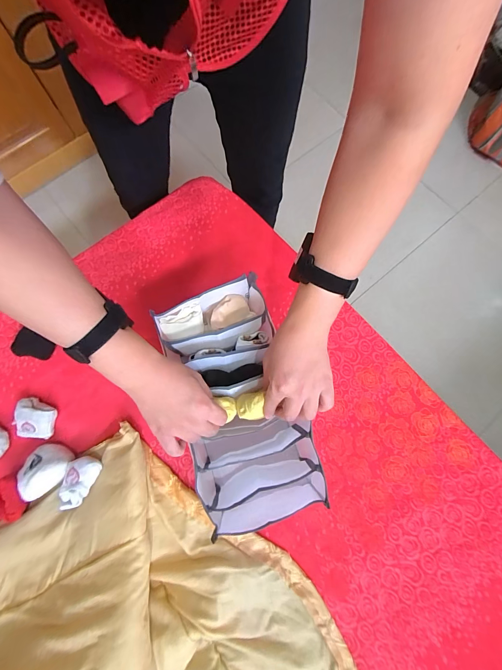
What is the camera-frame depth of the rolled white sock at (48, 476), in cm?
50.2
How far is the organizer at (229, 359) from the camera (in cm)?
49.7
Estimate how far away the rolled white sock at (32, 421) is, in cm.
53.5
